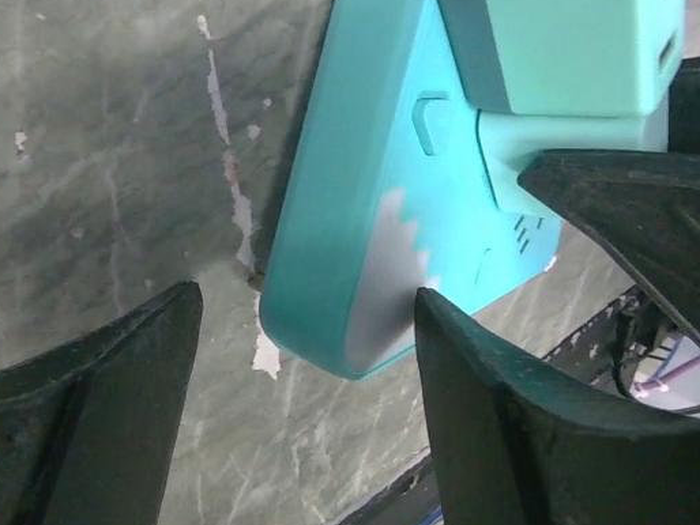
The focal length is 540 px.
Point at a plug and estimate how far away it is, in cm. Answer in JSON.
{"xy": [561, 2], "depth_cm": 10.9}
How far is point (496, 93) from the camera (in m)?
0.135
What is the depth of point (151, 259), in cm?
14.8
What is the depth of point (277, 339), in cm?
14.3
